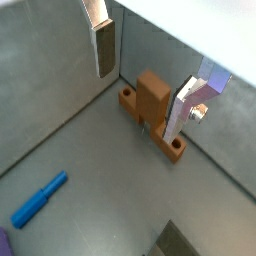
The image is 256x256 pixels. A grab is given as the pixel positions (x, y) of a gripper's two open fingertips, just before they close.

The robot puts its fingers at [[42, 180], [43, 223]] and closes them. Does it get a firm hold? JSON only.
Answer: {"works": true}

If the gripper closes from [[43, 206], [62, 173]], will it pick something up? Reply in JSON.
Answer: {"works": false, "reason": "too_narrow"}

